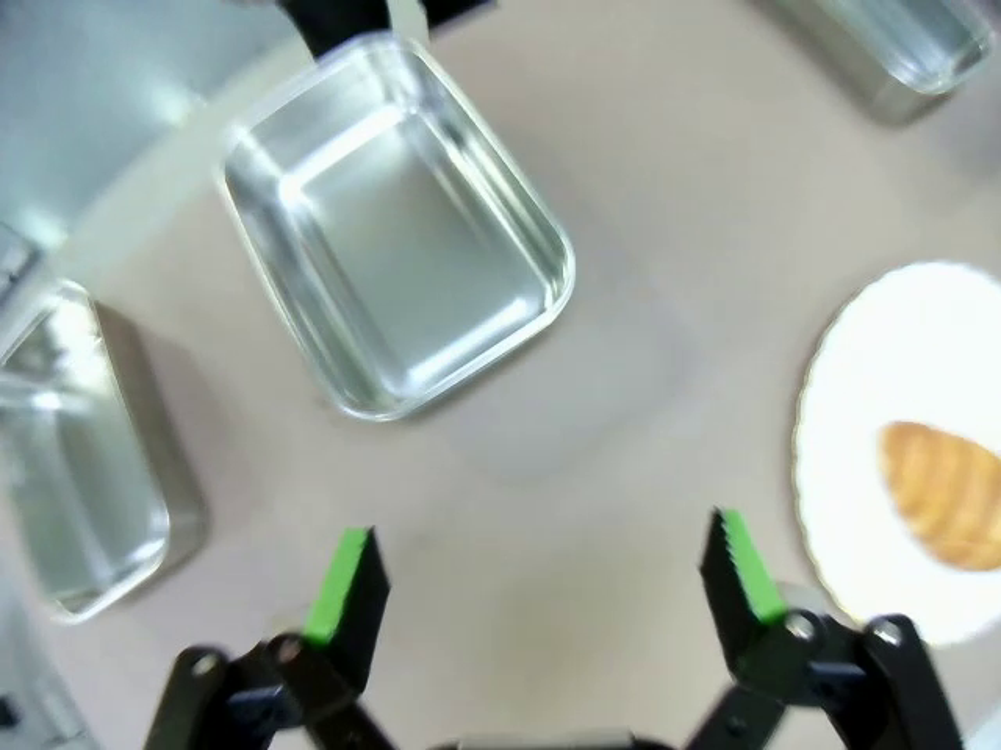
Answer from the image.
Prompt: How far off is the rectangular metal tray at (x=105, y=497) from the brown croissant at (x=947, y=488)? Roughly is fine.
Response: 50 cm

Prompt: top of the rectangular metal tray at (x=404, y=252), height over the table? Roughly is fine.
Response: 5 cm

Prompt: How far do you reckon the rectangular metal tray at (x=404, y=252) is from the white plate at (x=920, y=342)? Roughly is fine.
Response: 30 cm

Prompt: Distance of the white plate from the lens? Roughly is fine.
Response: 26 cm

